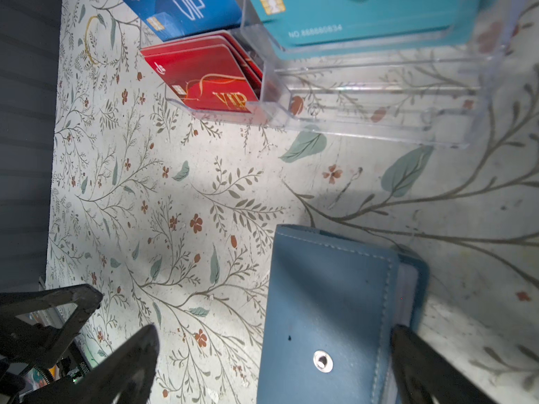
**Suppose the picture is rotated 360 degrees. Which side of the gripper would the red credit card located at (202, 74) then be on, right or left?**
left

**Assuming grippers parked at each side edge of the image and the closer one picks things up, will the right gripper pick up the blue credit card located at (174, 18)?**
no

